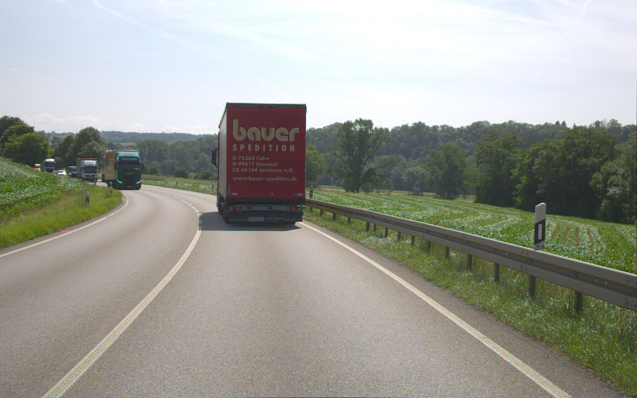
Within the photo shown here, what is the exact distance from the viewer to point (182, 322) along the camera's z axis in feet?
39.7

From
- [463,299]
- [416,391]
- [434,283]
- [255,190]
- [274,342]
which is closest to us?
[416,391]

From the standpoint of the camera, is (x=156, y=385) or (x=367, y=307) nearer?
(x=156, y=385)

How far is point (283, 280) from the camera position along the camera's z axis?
56.1 ft

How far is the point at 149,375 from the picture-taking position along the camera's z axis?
29.4 ft

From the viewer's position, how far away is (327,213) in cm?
4257

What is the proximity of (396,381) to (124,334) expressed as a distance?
3.44 meters

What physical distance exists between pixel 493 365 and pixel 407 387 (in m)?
1.29

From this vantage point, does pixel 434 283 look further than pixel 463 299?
Yes

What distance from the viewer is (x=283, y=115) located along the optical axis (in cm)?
3537

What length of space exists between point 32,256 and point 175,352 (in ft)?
41.3

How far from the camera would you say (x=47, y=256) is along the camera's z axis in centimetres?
2199

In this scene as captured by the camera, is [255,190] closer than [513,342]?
No

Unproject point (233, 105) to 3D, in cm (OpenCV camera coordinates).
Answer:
(-260, -276, 3538)

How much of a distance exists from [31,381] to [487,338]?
4.63 metres

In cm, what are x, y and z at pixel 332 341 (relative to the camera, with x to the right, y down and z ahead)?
(15, 137, 1068)

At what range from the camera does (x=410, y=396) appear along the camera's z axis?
802cm

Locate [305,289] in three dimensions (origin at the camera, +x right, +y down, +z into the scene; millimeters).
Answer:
(-151, 1303, 15792)

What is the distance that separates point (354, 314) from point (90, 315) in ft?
9.71

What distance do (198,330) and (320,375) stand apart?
9.08ft

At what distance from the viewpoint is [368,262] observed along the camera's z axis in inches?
826

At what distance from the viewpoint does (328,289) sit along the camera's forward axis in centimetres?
1579

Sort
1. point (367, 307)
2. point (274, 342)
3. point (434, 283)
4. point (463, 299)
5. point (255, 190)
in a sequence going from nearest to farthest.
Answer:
point (274, 342)
point (367, 307)
point (463, 299)
point (434, 283)
point (255, 190)
